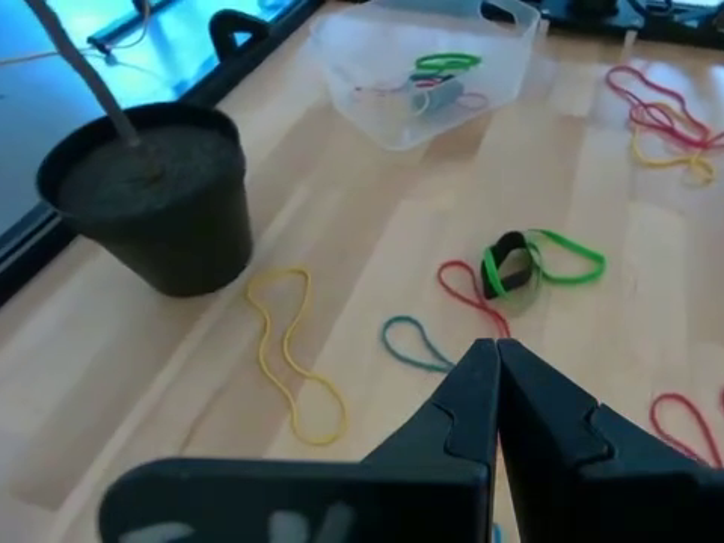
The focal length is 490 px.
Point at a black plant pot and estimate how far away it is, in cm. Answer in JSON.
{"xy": [165, 217], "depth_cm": 28.1}
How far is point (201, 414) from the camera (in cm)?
29.9
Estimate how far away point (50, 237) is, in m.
0.378
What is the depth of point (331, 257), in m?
0.380
